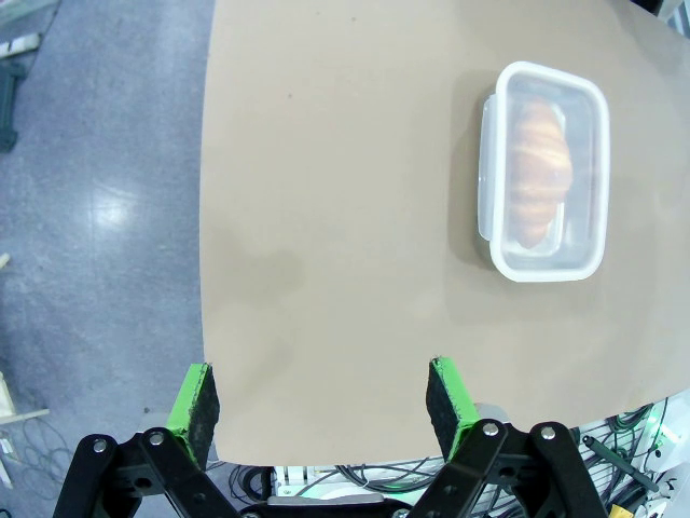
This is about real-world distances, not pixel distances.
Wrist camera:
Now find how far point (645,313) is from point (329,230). 0.450 m
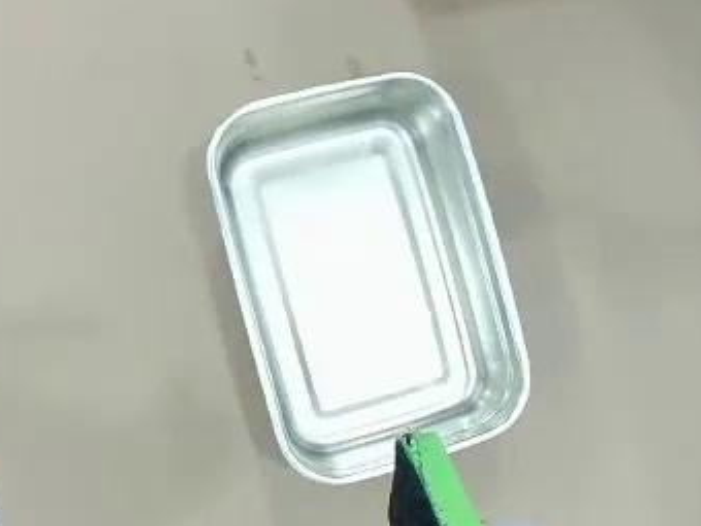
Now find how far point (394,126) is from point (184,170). 0.119 m
